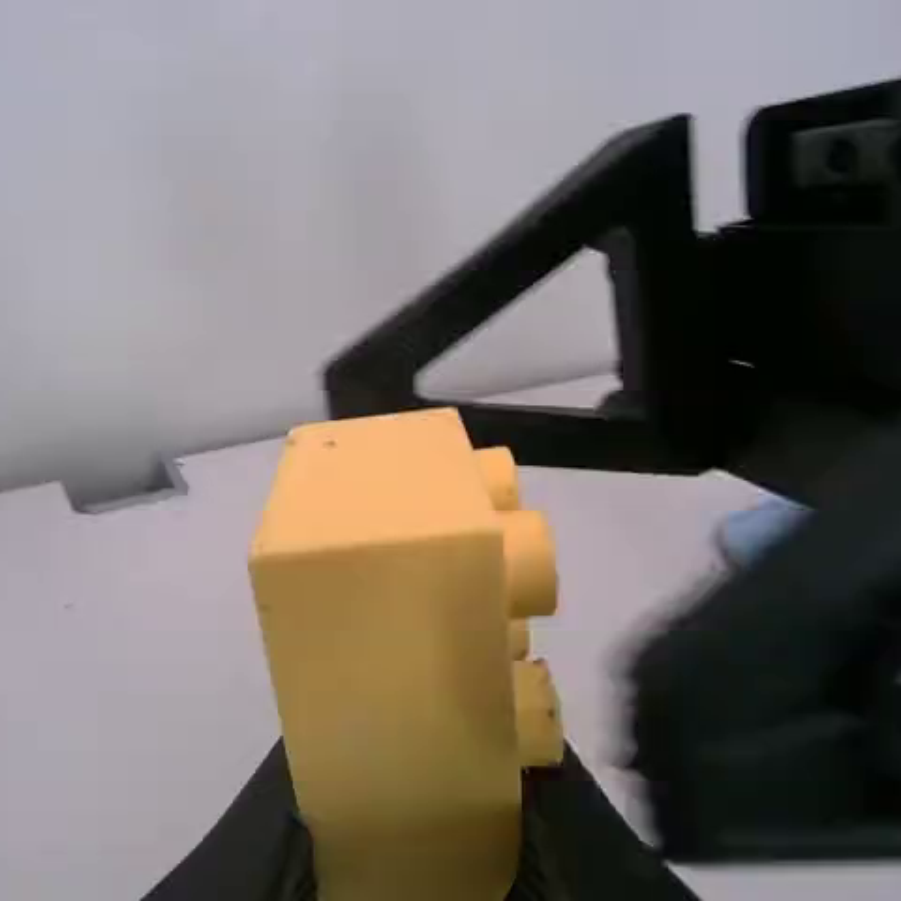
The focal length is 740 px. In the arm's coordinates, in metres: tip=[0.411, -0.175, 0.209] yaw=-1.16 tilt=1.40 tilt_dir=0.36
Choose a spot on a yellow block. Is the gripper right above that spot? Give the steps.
Yellow block: at (389, 657)
Spot straight below the gripper: (417, 723)
Offset right in the picture ≈ -0.012 m
Offset up in the picture ≈ -0.020 m (measured in the arm's xy plane; from this camera angle, the point appears above the landing spot)
Picture right, in the arm's axes = (cos(yaw), sin(yaw)) = (cos(-1.16), sin(-1.16)) = (0.399, -0.917)
Picture up, in the arm's axes = (-sin(yaw), cos(yaw)) = (0.917, 0.399)
Move = offset right × picture right + offset up × picture up = -0.012 × (0.399, -0.917) + (-0.020) × (0.917, 0.399) = (-0.023, 0.003) m
New position = tip + move = (0.411, -0.175) + (-0.023, 0.003) = (0.388, -0.172) m
Length of the move = √((-0.023)² + 0.003²) = 0.023 m
Lined up (within 0.02 m)? 0.023 ≥ 0.02, so no
